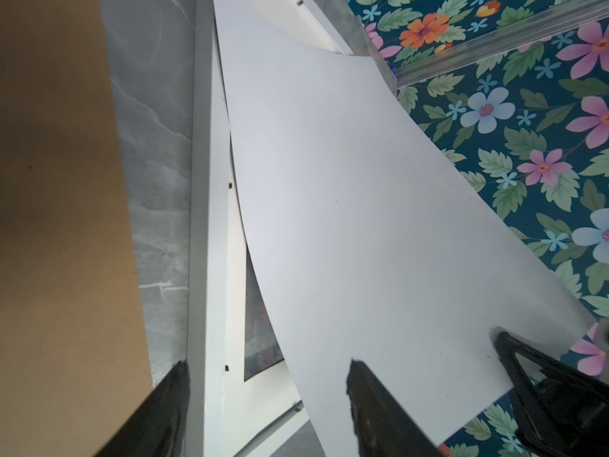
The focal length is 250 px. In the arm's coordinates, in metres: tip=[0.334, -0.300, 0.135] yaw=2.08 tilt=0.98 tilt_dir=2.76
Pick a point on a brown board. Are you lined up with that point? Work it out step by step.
Brown board: pixel (37, 368)
Spot straight below the gripper: (137, 323)
Gap right in the image ≈ -0.050 m
Gap up in the image ≈ -0.013 m
Image right, in the arm's axes = (cos(yaw), sin(yaw)) = (cos(2.08), sin(2.08)) = (-0.487, 0.873)
Image up, in the arm's axes = (-sin(yaw), cos(yaw)) = (-0.873, -0.487)
Move = gap right × image right + gap up × image up = -0.050 × (-0.487, 0.873) + (-0.013) × (-0.873, -0.487) = (0.036, -0.037) m
New position = tip + move = (0.334, -0.300) + (0.036, -0.037) = (0.370, -0.337) m
Distance to move = √(0.036² + (-0.037)²) = 0.052 m
Lined up (within 0.02 m)? 0.052 ≥ 0.02, so no
